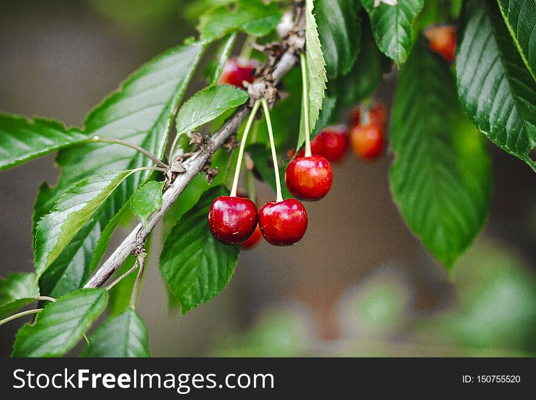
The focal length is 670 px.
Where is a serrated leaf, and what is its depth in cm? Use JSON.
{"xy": [129, 125], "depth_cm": 30.6}
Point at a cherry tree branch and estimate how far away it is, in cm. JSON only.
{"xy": [209, 147], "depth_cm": 27.2}
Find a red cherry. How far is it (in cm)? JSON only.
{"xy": [283, 221], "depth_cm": 25.7}
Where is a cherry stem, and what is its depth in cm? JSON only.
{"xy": [273, 151], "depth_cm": 26.7}
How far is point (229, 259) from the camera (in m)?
0.291
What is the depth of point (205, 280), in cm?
28.8
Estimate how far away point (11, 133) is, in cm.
27.4
